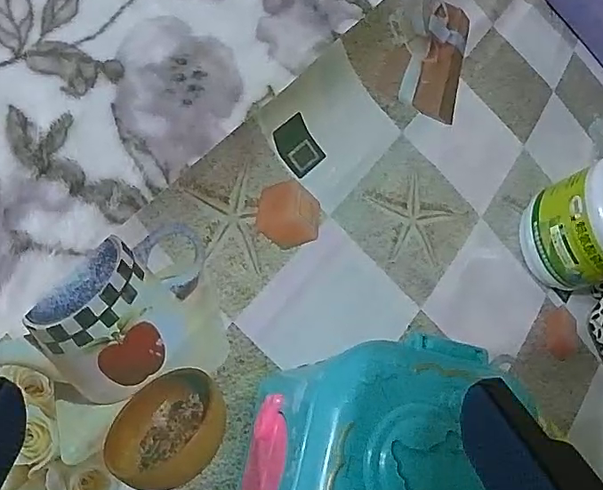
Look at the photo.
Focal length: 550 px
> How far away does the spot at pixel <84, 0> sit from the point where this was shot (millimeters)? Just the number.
233
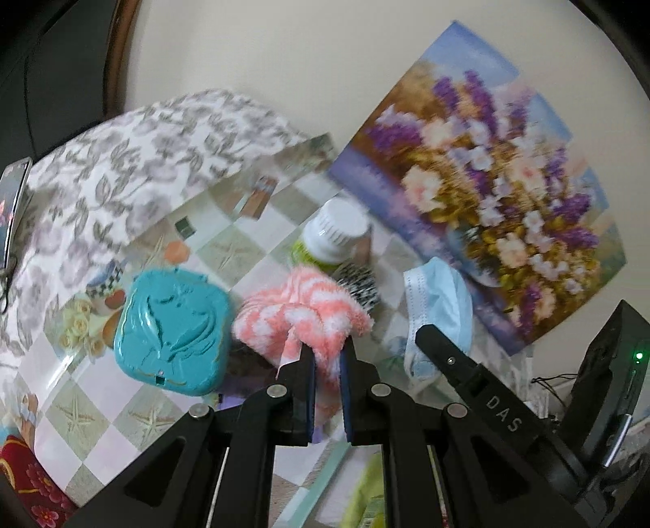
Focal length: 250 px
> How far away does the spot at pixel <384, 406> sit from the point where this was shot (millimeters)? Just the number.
68
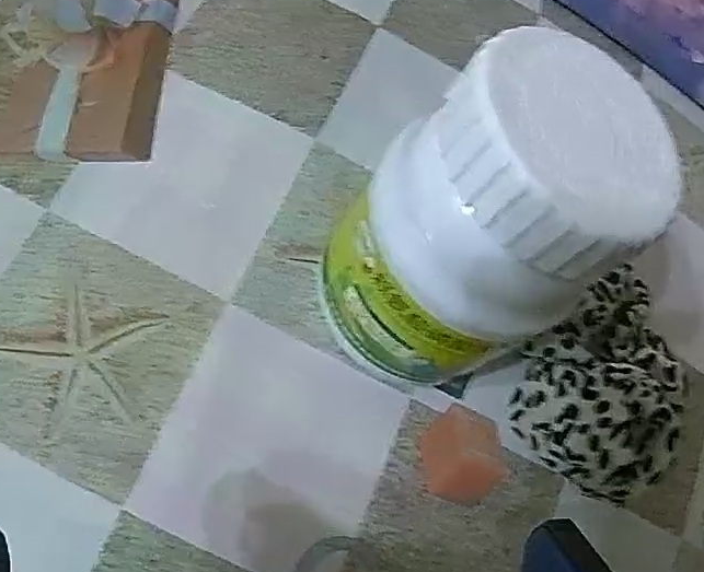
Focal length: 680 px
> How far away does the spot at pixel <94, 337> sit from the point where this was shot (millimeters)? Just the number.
178
